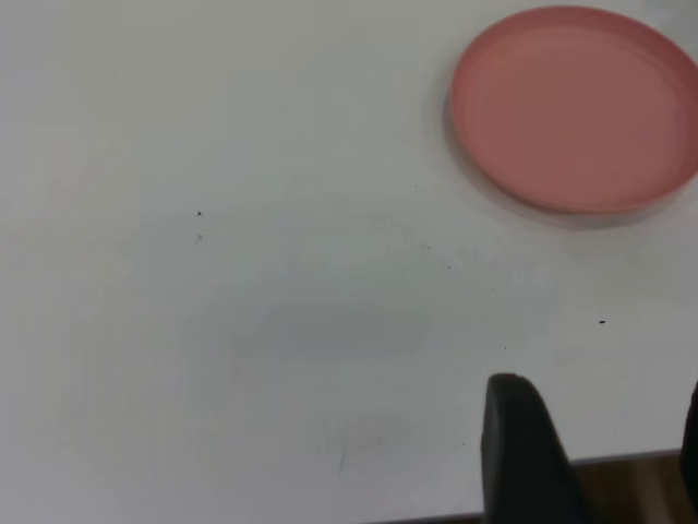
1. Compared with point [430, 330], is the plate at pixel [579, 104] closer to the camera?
No
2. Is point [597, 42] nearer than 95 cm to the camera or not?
Yes
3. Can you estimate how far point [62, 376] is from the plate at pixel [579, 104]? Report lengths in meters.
0.420 m
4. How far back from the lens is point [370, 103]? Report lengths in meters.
0.524 m
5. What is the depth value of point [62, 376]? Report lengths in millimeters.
423 mm
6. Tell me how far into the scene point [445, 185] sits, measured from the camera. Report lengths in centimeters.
49.0 cm
